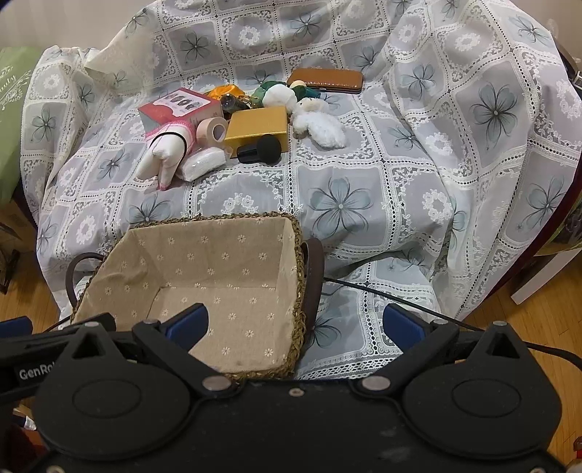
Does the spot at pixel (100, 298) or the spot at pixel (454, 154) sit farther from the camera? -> spot at pixel (454, 154)
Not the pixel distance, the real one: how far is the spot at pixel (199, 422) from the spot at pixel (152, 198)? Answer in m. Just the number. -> 0.345
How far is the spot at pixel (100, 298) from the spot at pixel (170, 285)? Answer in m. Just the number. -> 0.116
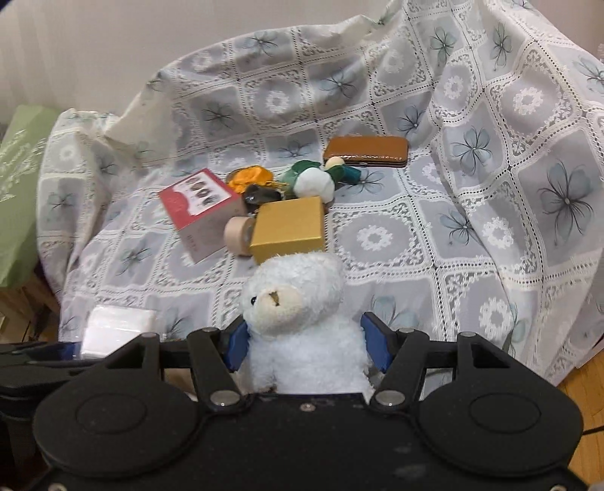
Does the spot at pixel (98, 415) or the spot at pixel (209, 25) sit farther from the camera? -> spot at pixel (209, 25)
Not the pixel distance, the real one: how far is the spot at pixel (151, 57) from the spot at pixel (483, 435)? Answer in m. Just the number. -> 0.723
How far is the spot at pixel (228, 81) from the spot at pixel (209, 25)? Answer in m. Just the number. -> 0.142
